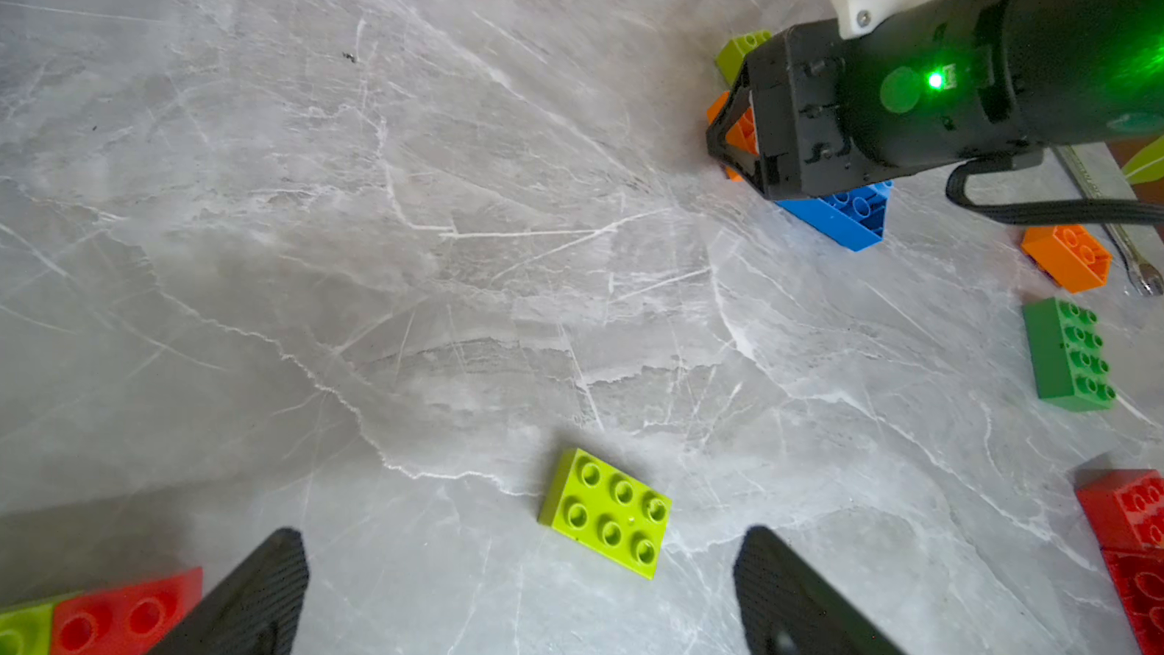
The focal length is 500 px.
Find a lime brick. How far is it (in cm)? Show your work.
Location: (608, 511)
Edges: (552, 481), (662, 539)
Span in pixels = √((662 − 552)² + (539 − 481)²) = 124 px
Real span ≈ 5.2 cm
Distance from the camera = focal length × real span ÷ span in pixels = 500 × 5.2 ÷ 124 = 21.0 cm
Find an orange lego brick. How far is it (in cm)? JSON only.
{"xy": [1065, 251], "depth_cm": 34.8}
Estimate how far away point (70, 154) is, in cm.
21.2
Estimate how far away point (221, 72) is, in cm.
24.2
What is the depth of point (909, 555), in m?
0.262
